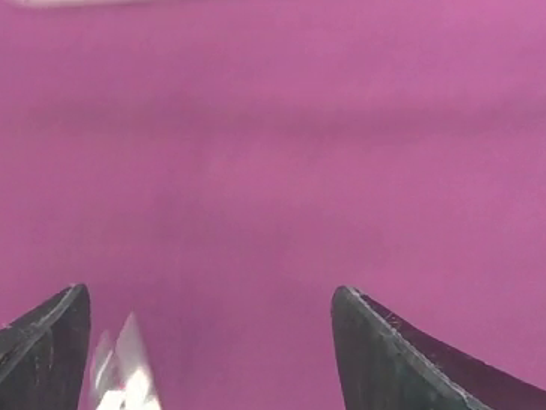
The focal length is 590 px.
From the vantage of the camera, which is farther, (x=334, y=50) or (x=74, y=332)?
(x=334, y=50)

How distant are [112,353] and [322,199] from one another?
0.126m

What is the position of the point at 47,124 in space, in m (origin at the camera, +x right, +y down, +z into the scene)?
(-0.110, -0.039, 0.280)

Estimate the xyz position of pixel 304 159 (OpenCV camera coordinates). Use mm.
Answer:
(14, -21, 272)

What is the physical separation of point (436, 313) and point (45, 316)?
19.9cm

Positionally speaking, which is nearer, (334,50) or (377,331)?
(377,331)

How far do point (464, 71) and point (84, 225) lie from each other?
18.8 centimetres

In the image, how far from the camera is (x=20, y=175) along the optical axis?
0.923 ft

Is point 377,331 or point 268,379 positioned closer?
point 377,331

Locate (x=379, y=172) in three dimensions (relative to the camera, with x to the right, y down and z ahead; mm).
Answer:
(47, -14, 271)

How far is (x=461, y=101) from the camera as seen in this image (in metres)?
0.268

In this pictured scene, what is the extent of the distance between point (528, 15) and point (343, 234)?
122mm

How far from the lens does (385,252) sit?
271 millimetres

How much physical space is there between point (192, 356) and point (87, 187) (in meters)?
0.096

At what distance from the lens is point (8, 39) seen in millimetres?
280

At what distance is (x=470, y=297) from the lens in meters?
0.270

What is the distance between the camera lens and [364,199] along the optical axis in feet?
0.891

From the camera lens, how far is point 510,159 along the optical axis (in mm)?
267

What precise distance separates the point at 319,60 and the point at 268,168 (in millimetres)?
53

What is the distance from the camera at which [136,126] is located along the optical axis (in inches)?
10.90

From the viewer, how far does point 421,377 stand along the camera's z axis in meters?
0.089
